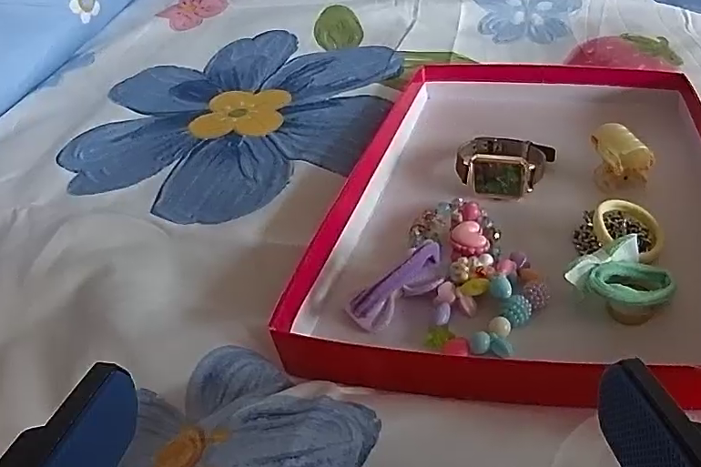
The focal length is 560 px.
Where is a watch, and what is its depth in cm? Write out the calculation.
Pixel: (501, 165)
Endpoints: (455, 164), (545, 172)
Span in the image = √((545 − 455)² + (172 − 164)²) = 90 px
True span ≈ 6.0 cm
Distance from the camera = focal length × true span / span in the image = 560 × 6.0 / 90 = 37.3 cm
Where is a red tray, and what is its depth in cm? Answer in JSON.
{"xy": [323, 253], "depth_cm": 30.1}
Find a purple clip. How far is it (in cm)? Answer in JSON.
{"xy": [389, 286], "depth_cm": 27.1}
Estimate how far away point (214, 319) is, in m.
0.278
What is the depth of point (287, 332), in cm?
24.5
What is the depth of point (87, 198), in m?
0.363
